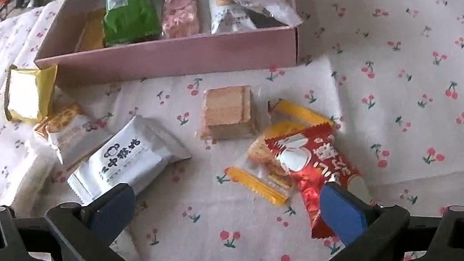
If you had to point to where the cloth located at (x=427, y=77) is, would you point left or right of centre?
Answer:
right
A box must be placed so both the red packet located at (x=316, y=161) and the wafer block located at (x=230, y=112) are to its right in the image. Which one should it sit just beside, the wafer block located at (x=230, y=112) or the red packet located at (x=316, y=161)?
Answer:
the wafer block
